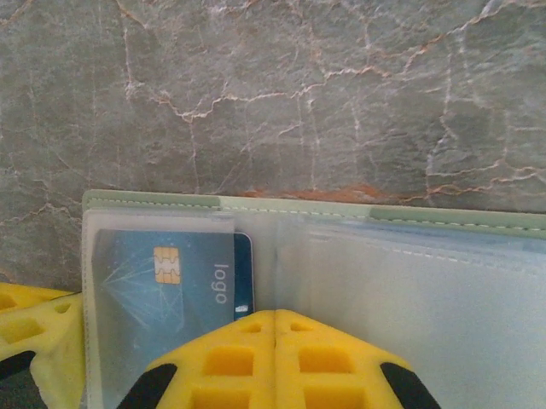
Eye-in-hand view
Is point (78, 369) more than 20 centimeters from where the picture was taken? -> No.
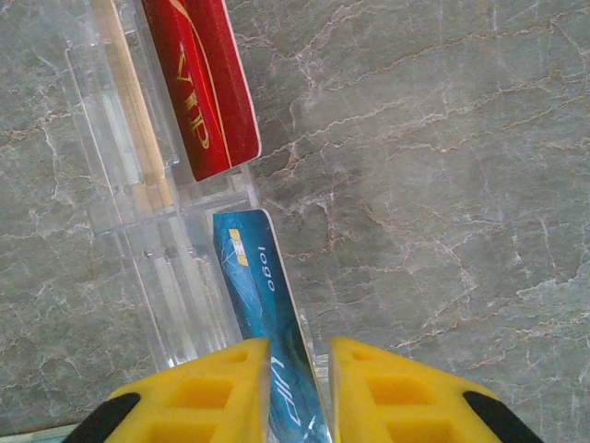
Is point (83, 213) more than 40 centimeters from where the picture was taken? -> No.
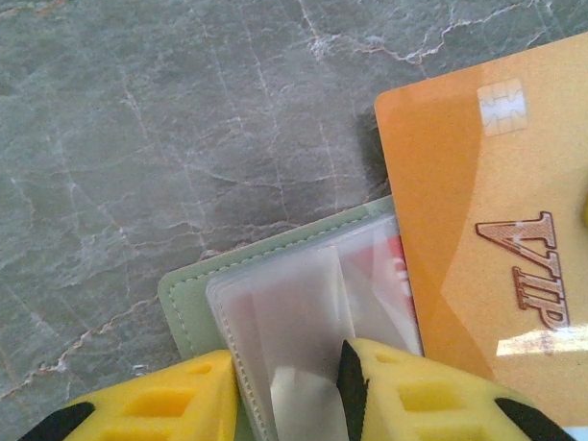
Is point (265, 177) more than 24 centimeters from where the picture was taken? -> No.
